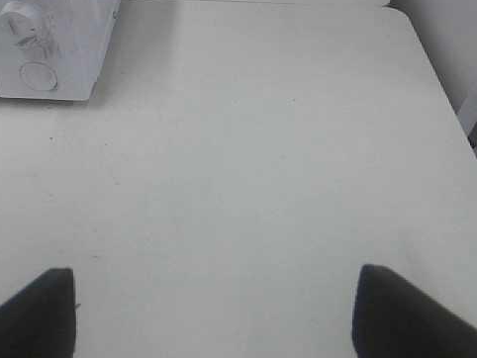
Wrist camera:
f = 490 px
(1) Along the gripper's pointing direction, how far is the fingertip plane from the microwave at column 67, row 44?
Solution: 15.1 inches
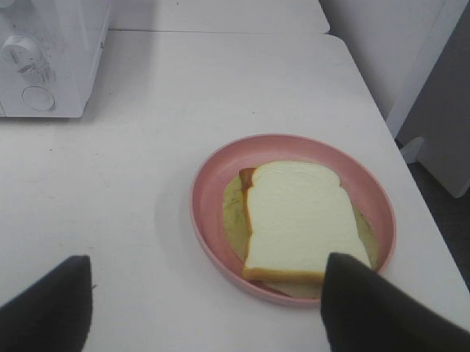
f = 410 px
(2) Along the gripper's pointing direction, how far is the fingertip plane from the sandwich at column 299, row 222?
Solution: 9.2 inches
